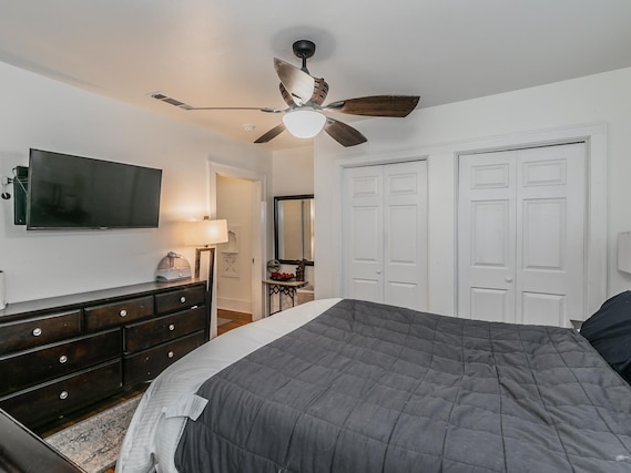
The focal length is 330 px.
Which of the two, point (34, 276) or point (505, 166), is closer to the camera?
point (34, 276)

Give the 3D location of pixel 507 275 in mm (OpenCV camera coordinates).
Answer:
(1751, 354, 2977)

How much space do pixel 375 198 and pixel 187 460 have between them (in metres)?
2.88

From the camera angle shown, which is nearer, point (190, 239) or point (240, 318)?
point (190, 239)

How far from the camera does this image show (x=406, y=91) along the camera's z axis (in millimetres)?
2806

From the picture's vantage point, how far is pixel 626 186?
8.07ft

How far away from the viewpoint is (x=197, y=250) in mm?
3629

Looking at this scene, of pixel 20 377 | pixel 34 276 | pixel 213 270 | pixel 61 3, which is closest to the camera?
pixel 61 3

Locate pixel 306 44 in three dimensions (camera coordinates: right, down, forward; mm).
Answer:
(-54, -1173, 2004)

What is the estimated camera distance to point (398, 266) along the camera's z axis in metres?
3.48

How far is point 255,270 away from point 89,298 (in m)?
2.44

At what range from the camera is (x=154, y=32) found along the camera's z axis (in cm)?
195

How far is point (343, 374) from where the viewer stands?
140 centimetres

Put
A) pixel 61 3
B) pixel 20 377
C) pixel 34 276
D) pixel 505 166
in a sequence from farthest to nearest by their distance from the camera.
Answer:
pixel 505 166
pixel 34 276
pixel 20 377
pixel 61 3

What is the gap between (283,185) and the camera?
486cm

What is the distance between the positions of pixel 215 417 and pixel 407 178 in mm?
2846

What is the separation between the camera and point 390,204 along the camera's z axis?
138 inches

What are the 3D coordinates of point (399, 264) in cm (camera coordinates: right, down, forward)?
(90, 29, 347)

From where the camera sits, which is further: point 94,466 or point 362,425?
point 94,466

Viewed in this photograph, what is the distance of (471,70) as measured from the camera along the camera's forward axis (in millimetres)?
2449

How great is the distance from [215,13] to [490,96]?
2391 millimetres

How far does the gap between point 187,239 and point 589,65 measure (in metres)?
3.77

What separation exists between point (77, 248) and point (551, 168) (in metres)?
4.07
